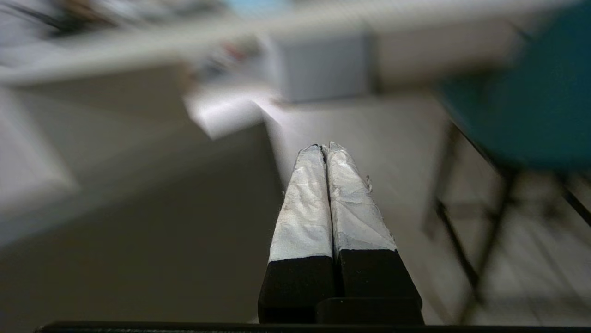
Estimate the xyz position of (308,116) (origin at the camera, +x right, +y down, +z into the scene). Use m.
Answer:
(0.092, -0.393, 2.228)

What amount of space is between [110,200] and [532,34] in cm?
53.5

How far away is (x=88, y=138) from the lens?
0.773 metres

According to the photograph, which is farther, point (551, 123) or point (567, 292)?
point (567, 292)

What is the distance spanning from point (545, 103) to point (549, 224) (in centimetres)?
89.1

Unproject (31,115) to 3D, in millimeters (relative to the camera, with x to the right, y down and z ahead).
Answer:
(-573, -117, 645)

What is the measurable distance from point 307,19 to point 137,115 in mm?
723

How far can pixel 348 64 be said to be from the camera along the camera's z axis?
2.155m

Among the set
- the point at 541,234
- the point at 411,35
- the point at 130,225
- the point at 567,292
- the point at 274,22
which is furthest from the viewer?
the point at 411,35

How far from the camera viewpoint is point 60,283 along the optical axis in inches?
9.73

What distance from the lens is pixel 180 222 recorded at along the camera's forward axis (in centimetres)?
27.7

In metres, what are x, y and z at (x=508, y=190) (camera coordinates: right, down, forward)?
(0.423, 0.041, 0.594)

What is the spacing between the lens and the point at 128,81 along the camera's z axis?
899 mm

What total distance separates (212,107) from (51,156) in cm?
220.7

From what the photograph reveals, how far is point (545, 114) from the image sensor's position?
17.49 inches

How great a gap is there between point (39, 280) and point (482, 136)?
66.7cm

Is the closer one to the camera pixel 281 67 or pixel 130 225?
pixel 130 225

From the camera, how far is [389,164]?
155.7cm

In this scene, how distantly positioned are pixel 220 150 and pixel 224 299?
7.50 inches

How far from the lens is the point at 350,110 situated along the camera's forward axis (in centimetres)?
217.5

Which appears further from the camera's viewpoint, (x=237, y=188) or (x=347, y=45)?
(x=347, y=45)

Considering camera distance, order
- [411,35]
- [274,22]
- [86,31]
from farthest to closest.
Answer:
[411,35] > [86,31] > [274,22]

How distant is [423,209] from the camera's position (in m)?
1.255
